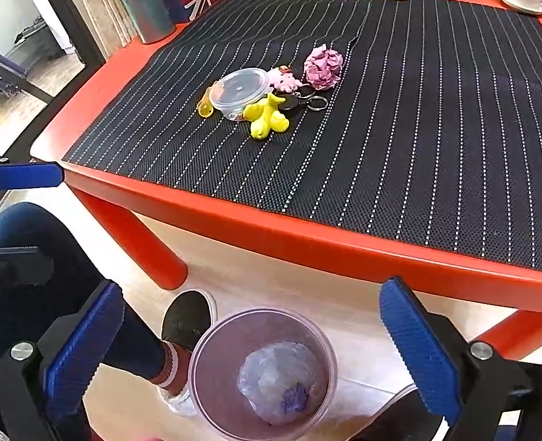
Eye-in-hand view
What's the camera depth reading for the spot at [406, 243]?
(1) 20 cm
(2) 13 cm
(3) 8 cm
(1)
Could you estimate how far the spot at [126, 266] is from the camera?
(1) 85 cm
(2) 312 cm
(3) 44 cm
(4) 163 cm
(1)
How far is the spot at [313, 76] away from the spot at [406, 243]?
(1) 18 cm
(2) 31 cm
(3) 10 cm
(1)
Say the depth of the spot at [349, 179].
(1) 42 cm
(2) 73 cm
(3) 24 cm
(3)
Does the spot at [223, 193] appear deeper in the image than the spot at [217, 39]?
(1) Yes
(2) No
(2)
